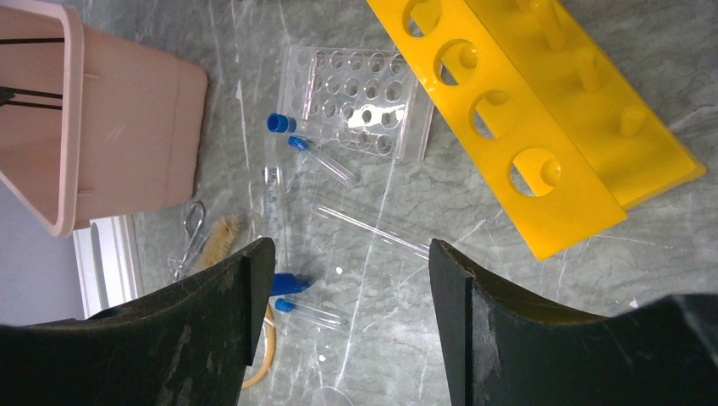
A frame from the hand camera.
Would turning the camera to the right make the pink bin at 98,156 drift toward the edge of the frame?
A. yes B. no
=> A
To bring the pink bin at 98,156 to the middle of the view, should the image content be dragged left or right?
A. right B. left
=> A
